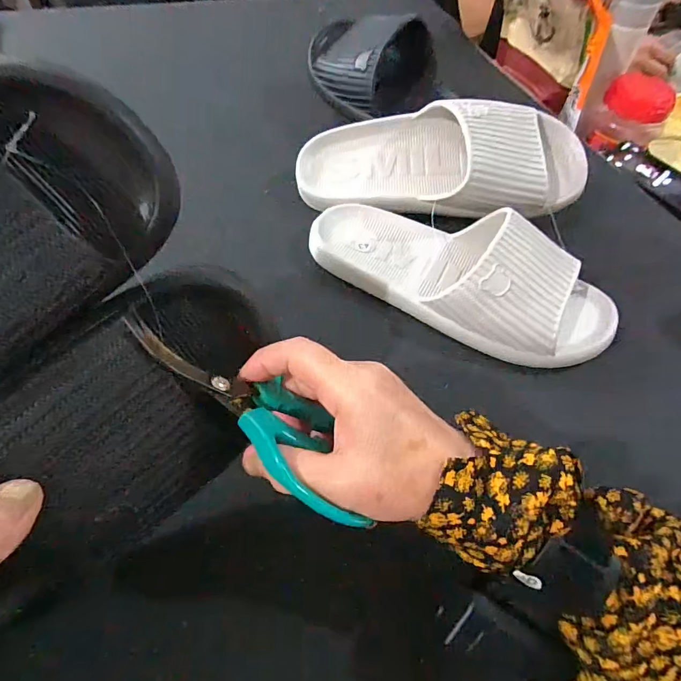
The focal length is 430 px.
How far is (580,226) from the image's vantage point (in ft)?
1.808

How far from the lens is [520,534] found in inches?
7.61

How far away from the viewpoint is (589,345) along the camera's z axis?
348mm

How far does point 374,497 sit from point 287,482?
40 mm

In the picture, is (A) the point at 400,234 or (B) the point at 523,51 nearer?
(A) the point at 400,234

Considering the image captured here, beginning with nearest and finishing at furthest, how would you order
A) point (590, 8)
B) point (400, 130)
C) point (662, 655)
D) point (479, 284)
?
point (662, 655)
point (479, 284)
point (400, 130)
point (590, 8)

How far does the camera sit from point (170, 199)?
0.215 meters

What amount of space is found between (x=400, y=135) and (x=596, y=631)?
410 millimetres

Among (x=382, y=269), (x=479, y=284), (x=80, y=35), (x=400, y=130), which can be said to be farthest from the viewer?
(x=80, y=35)

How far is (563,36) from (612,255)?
31.1 cm

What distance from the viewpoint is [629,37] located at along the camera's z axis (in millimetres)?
591

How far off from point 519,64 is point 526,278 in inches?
20.57

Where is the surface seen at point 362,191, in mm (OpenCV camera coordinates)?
(22, -147, 423)

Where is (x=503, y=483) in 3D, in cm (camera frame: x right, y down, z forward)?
(7.7, 6.7, 20.2)

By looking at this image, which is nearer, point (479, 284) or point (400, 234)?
point (479, 284)

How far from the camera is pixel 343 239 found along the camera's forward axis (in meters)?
0.396

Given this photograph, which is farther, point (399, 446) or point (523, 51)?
point (523, 51)

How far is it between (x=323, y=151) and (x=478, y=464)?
0.344m

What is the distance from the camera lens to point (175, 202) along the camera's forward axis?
21.7 cm

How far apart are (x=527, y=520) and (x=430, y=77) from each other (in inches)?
18.33

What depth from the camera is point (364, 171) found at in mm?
426

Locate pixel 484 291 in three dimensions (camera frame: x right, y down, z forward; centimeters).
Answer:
(11.0, -3.7, 32.8)

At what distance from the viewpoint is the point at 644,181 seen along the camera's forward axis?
0.554m
